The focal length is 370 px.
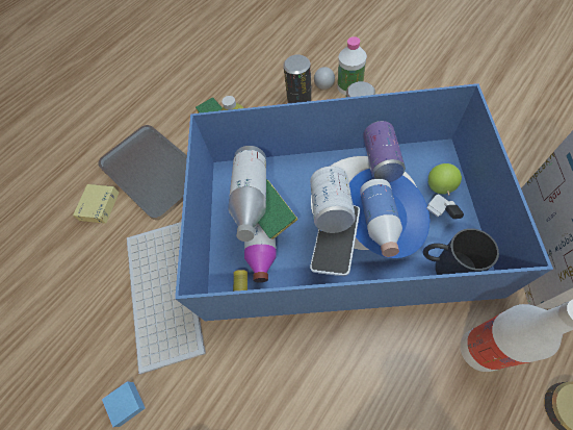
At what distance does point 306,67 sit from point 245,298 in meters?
0.577

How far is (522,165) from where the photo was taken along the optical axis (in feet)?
2.811

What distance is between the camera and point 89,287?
811 mm

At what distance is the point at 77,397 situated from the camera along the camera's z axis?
707mm

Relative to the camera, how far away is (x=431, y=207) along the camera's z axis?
0.787 metres

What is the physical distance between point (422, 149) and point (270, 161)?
0.370 meters

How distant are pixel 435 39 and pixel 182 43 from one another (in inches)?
29.93

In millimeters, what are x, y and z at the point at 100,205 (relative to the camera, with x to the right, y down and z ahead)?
(-439, -22, 877)

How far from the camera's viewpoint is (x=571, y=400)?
1.972ft

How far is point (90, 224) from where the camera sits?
0.888m

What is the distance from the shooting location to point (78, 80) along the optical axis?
1133 millimetres

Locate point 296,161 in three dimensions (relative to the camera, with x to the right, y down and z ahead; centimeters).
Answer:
(2.6, -13.0, 91.5)

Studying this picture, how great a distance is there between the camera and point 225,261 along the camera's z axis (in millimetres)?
808

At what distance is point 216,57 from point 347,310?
837mm

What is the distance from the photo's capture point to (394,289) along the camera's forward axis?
0.627 m

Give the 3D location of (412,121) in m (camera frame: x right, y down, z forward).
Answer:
(0.286, -0.211, 0.842)

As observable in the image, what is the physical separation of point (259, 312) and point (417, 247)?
34.5 centimetres

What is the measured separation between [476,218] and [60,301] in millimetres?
921

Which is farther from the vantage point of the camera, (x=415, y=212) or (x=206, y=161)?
(x=206, y=161)
